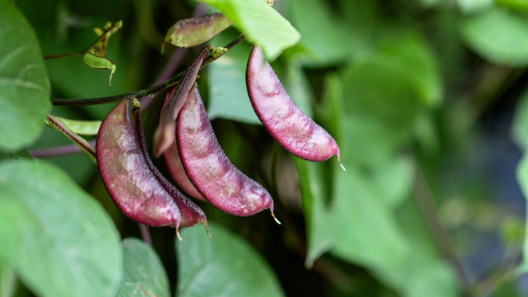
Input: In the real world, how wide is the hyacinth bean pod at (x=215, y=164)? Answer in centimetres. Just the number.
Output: 2.1
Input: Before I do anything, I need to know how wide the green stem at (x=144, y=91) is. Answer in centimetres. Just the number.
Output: 0.3
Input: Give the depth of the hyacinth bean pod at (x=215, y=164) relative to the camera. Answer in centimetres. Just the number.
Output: 28.2
